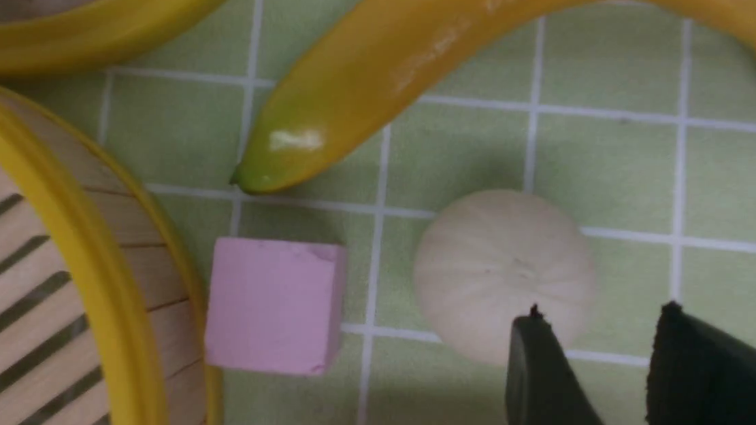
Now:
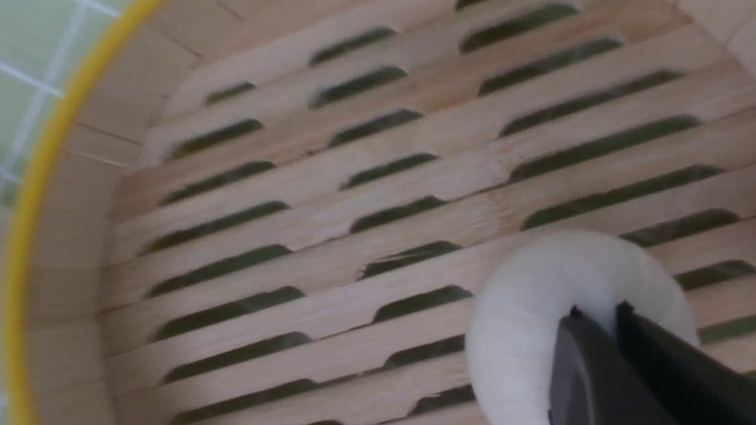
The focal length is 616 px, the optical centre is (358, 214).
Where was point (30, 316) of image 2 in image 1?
out of view
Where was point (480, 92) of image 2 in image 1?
out of view
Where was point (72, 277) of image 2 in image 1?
out of view
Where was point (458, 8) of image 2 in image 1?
out of view
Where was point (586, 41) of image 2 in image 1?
out of view
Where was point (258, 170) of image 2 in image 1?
out of view
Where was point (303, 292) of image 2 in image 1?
out of view
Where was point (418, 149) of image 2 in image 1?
out of view
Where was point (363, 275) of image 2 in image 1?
out of view
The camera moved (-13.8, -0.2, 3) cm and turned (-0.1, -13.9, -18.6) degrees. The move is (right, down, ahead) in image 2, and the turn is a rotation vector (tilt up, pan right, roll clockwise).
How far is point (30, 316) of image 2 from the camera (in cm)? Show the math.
Match in image 1: out of view, so can't triangulate
Depth by eye ≈ 17.4 cm
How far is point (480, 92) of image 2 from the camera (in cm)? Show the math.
Match in image 1: out of view, so can't triangulate
Depth by eye ≈ 18.7 cm
